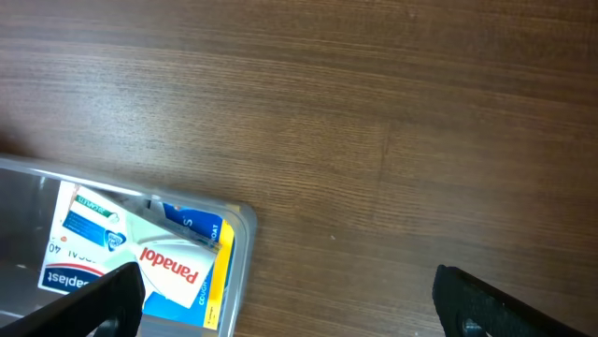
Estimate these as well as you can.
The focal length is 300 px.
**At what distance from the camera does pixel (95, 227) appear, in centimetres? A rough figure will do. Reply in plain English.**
The range from the camera to pixel (95, 227) is 23 cm.

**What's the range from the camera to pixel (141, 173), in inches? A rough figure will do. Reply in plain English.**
Pixel (141, 173) is at a depth of 12 in.

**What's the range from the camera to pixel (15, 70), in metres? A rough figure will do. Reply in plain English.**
Pixel (15, 70) lies at roughly 0.31 m from the camera.

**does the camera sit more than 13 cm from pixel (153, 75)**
Yes.

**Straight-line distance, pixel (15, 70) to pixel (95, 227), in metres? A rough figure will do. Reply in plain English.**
The segment joining pixel (15, 70) and pixel (95, 227) has a length of 0.22 m.

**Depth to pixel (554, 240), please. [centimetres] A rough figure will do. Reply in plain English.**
Looking through the camera, pixel (554, 240) is about 27 cm away.

